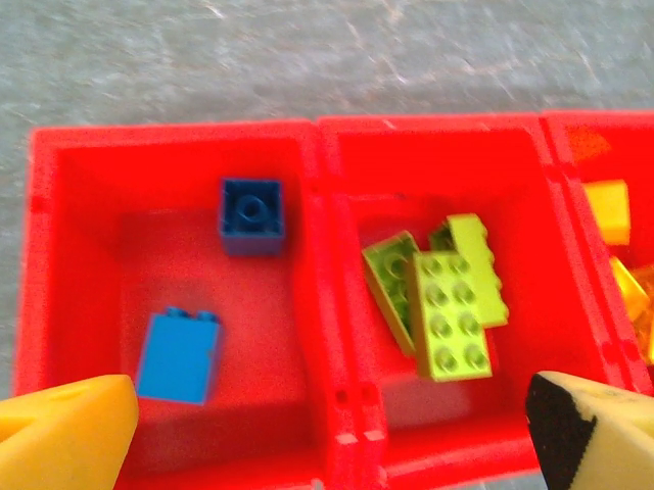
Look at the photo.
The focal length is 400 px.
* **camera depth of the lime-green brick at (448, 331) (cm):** 20.1
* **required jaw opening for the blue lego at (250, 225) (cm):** 3.2
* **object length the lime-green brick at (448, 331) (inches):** 2.5
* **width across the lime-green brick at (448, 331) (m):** 0.033
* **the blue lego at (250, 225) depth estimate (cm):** 21.0
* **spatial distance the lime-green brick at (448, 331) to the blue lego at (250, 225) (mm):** 114
